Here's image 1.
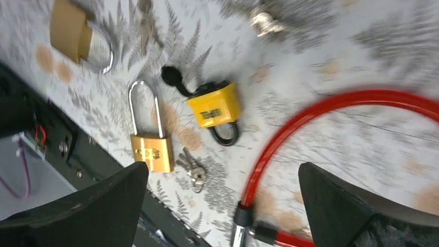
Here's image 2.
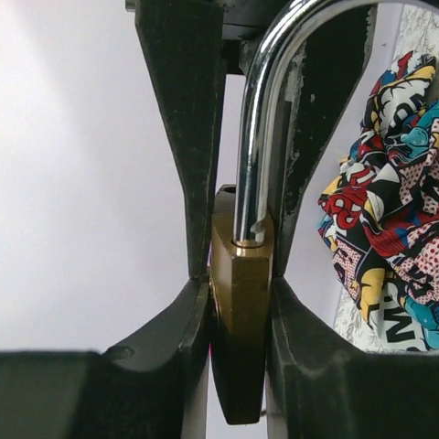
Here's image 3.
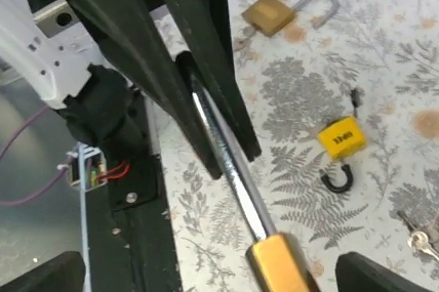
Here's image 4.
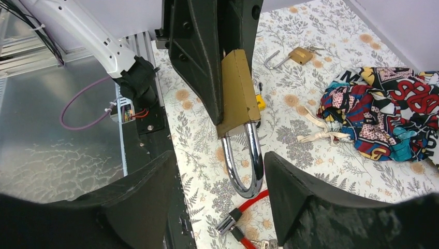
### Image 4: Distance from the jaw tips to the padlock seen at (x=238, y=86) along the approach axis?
33 mm

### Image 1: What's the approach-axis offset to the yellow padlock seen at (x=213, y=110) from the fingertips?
101 mm

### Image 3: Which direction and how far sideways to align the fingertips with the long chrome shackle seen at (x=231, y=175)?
6 mm to the right

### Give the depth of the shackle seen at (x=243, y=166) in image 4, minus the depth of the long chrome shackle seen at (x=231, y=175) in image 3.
405 mm

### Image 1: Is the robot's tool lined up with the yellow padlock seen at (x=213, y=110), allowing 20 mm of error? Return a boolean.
False

